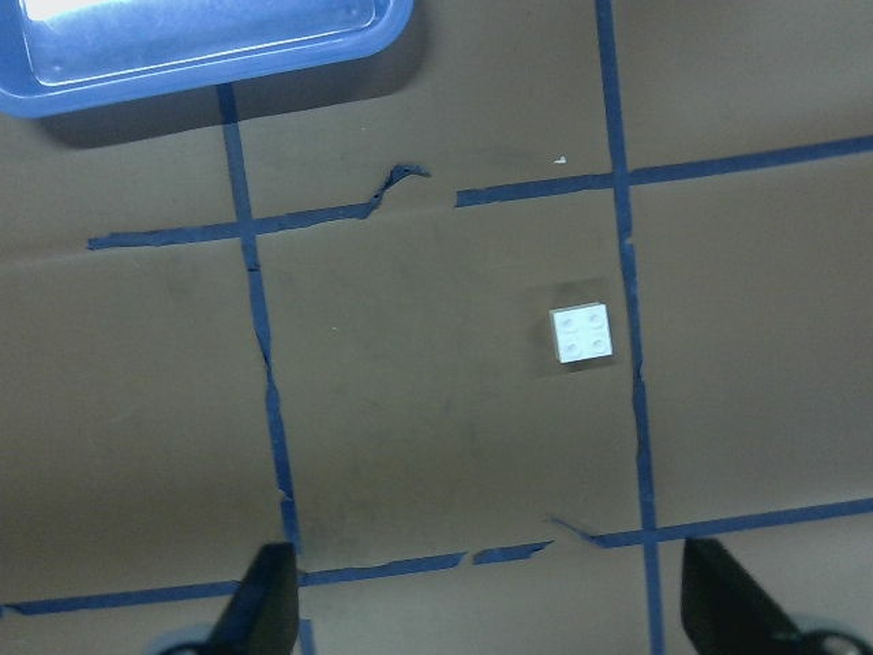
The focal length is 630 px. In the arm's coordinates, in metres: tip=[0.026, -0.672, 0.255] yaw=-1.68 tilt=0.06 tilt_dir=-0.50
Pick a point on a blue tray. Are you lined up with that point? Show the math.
Blue tray: at (71, 53)
Where the gripper would land: (450, 395)
Offset right in the image ≈ -0.229 m
Offset up in the image ≈ 0.219 m
Image right, in the arm's axes = (cos(yaw), sin(yaw)) = (cos(-1.68), sin(-1.68)) = (-0.109, -0.994)
Image up, in the arm's axes = (-sin(yaw), cos(yaw)) = (0.994, -0.109)
Move = offset right · image right + offset up · image up = -0.229 · (-0.109, -0.994) + 0.219 · (0.994, -0.109) = (0.243, 0.204) m
New position = tip + move = (0.026, -0.672) + (0.243, 0.204) = (0.269, -0.468) m
Length of the move = √(0.243² + 0.204²) = 0.317 m
Lined up (within 0.02 m)? 0.317 ≥ 0.02, so no
